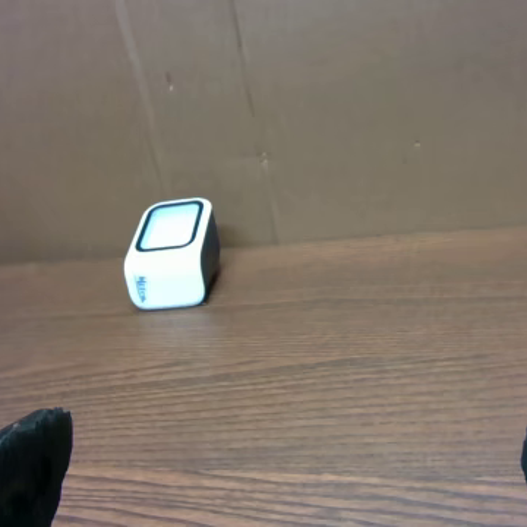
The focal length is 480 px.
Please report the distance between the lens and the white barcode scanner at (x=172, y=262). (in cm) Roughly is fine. 51 centimetres.
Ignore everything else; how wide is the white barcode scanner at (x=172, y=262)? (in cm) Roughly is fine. 10 centimetres.
